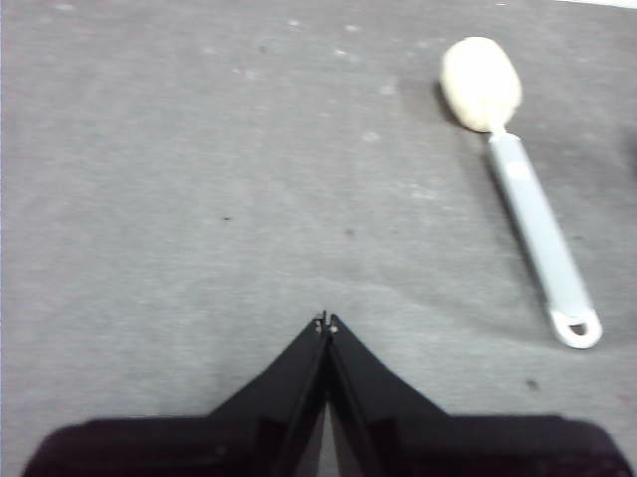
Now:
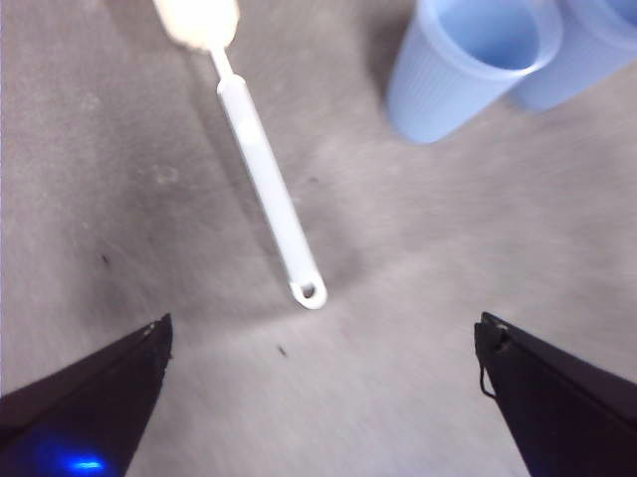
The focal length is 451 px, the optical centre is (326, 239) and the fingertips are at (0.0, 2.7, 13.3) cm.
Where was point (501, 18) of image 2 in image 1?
out of view
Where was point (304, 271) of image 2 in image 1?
[573, 304]
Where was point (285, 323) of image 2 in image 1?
[540, 352]
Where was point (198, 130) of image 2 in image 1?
[459, 174]
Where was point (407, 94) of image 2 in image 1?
out of view
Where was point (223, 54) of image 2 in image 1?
[499, 123]
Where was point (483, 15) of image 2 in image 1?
out of view
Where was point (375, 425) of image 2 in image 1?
out of view
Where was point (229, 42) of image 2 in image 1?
[505, 120]
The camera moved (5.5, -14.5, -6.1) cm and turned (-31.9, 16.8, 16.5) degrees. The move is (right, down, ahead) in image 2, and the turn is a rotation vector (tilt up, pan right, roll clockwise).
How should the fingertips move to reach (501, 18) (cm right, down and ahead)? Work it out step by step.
Same point in image 1: out of view, so can't triangulate
Estimated depth: about 28.6 cm
Right of the camera: about 11.0 cm
Down from the camera: about -13.9 cm
From the fingertips = (right, down, depth) - fingertips = (11.0, -13.9, 28.6) - (0.0, 2.7, 13.3) = (11.0, -16.6, 15.3) cm
Would the fingertips close on that exact spot? no
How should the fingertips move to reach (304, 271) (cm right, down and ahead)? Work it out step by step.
Same point in image 1: (573, 304)
Lens distortion: small
With the camera's turn undone = (573, 304) rotated by (31.9, -16.8, -16.5) degrees = (409, -8)
Parallax in y = -8 - 271 = -279 px
Pixels from centre = -8 - 239 = -247 px
Depth = (focal length * move down - pixels from centre * move ahead) / parallax = (451 * (-14.5) - (-247) * (-6.1)) / (-279) = (-6539.5 - 1506.7) / (-279) = -8046.2 / (-279) = 28.8 cm
Right of the camera = (x - centre x) * depth / focal length = (304 - 326) * 28.8 / 451 = -1.4 cm
Down from the camera = (y - centre y) * depth / focal length = (271 - 239) * 28.8 / 451 = 2.0 cm
From the fingertips = (right, down, depth) - fingertips = (-1.4, 2.0, 28.8) - (0.0, 2.7, 13.3) = (-1.4, -0.7, 15.5) cm
Would the fingertips close on that exact spot? no
